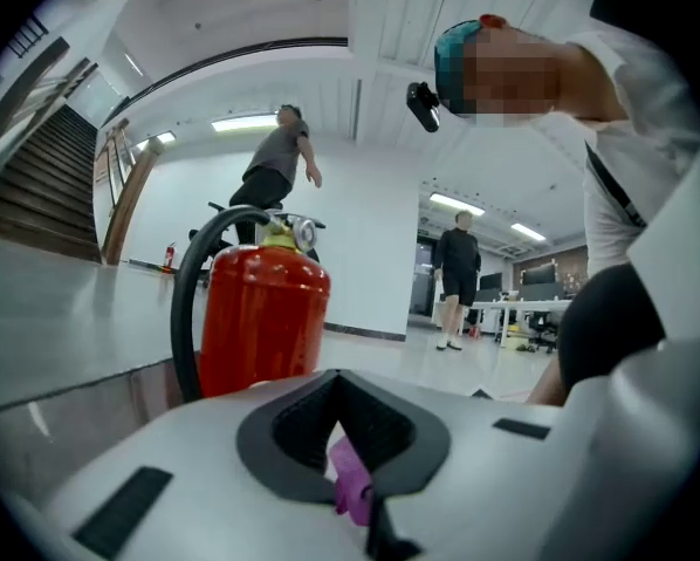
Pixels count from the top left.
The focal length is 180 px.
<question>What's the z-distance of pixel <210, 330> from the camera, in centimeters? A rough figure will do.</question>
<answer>13 centimeters</answer>
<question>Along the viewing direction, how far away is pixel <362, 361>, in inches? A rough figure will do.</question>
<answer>48 inches</answer>
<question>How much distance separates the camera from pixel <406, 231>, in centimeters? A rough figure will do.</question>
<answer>225 centimeters</answer>
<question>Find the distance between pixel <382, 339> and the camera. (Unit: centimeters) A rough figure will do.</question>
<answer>205 centimeters</answer>
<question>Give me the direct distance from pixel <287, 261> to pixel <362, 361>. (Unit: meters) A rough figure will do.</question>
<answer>1.24 meters</answer>
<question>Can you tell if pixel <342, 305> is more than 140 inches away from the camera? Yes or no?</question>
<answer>No</answer>
